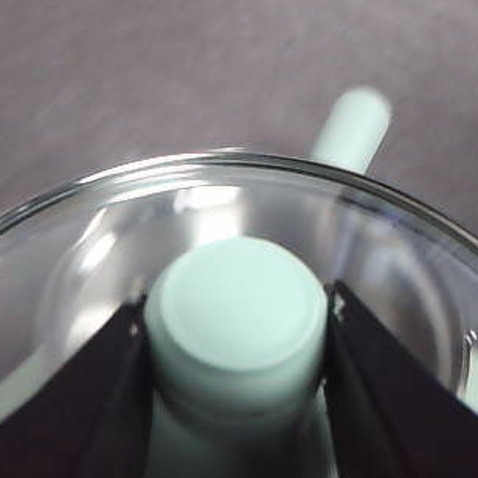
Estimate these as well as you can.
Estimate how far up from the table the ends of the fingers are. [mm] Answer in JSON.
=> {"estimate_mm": 263}
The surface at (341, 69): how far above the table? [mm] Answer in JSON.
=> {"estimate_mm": 0}
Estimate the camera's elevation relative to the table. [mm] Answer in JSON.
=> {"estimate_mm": 372}
